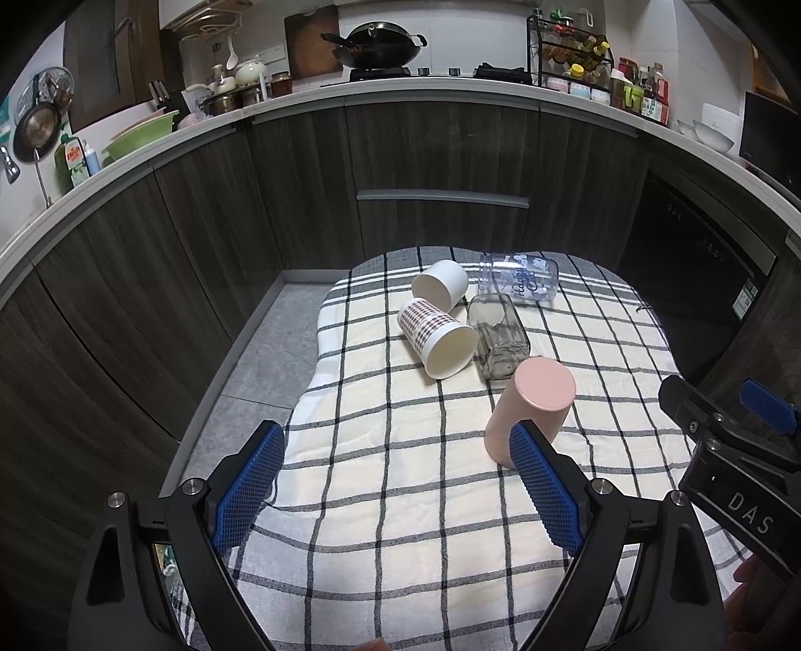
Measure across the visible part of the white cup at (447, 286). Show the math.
Real span ≈ 6.9 cm
Edges: (421, 273), (464, 294)
Span in pixels = √((464 − 421)² + (294 − 273)²) = 48 px
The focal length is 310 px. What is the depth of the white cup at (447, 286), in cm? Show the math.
Depth = focal length × real span / span in pixels = 310 × 6.9 / 48 = 44.6 cm
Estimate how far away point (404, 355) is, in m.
0.401
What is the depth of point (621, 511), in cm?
5.6
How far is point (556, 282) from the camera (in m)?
0.415
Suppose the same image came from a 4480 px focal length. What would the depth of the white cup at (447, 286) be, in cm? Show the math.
Depth = focal length × real span / span in pixels = 4480 × 6.9 / 48 = 644.0 cm
